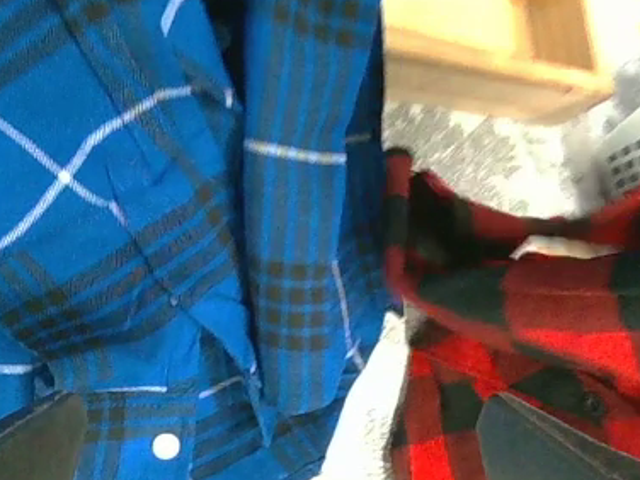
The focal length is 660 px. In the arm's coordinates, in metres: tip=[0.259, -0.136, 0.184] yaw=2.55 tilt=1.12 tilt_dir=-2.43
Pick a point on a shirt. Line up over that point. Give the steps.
Shirt: pixel (96, 120)
Spot straight below the gripper: (111, 423)
Offset right in the picture ≈ -0.028 m
Offset up in the picture ≈ 0.098 m
Picture right, in the arm's axes = (cos(yaw), sin(yaw)) = (cos(2.55), sin(2.55)) = (-0.830, 0.558)
Picture up, in the arm's axes = (-sin(yaw), cos(yaw)) = (-0.558, -0.830)
Move = offset right · picture right + offset up · picture up = -0.028 · (-0.830, 0.558) + 0.098 · (-0.558, -0.830) = (-0.031, -0.097) m
Target = tip + move = (0.259, -0.136) + (-0.031, -0.097) = (0.228, -0.233) m
Distance to move = √((-0.031)² + (-0.097)²) = 0.102 m
Lined up before the move (within 0.02 m)? 0.102 ≥ 0.02, so no
